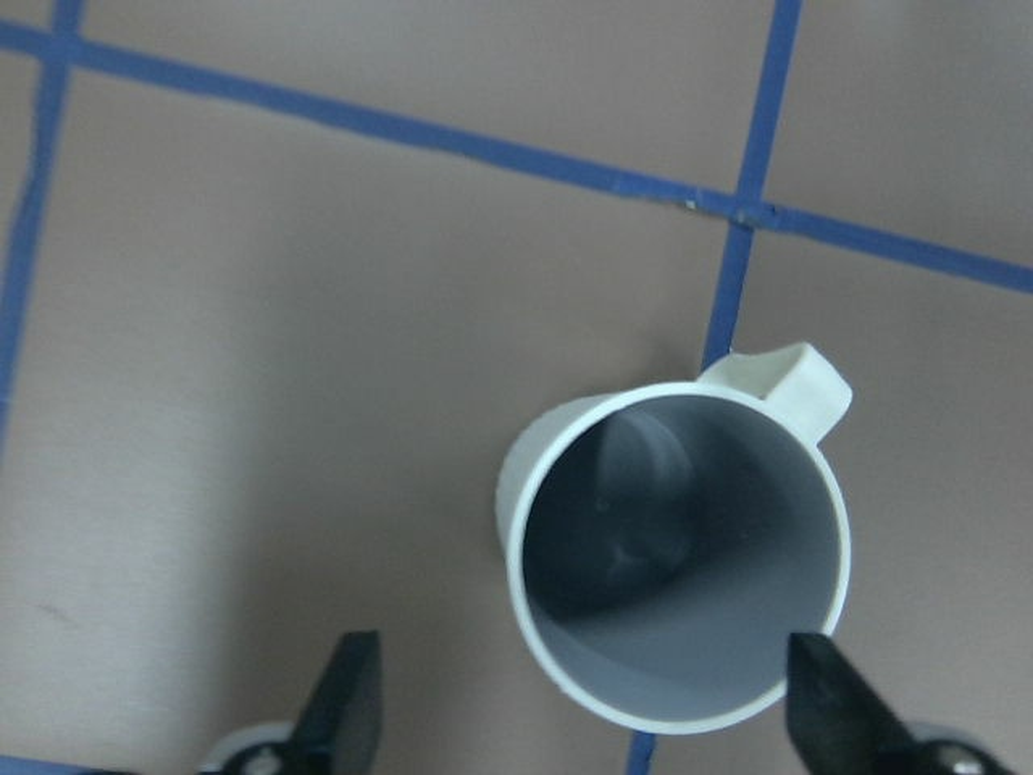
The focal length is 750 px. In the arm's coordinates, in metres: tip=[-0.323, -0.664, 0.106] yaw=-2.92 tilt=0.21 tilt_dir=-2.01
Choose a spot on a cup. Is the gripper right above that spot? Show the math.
Cup: at (672, 512)
Going straight down, the gripper lands at: (521, 570)
Offset right in the picture ≈ 0.055 m
Offset up in the picture ≈ 0.018 m
Picture right, in the arm's axes = (cos(yaw), sin(yaw)) = (cos(-2.92), sin(-2.92)) = (-0.976, -0.220)
Picture up, in the arm's axes = (-sin(yaw), cos(yaw)) = (0.220, -0.976)
Move = offset right × picture right + offset up × picture up = 0.055 × (-0.976, -0.220) + 0.018 × (0.220, -0.976) = (-0.050, -0.030) m
New position = tip + move = (-0.323, -0.664) + (-0.050, -0.030) = (-0.373, -0.694) m
Length of the move = √((-0.050)² + (-0.030)²) = 0.058 m
Lined up (within 0.02 m)? 0.058 ≥ 0.02, so no
